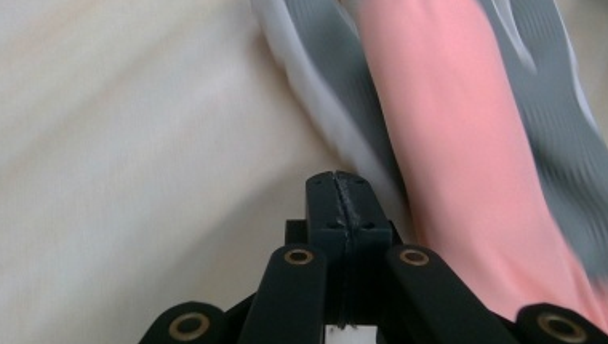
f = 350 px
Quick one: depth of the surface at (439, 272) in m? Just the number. 0.07
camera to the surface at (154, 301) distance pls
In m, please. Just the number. 0.10
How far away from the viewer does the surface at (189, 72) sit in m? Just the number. 0.12
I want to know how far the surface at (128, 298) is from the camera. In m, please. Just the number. 0.10
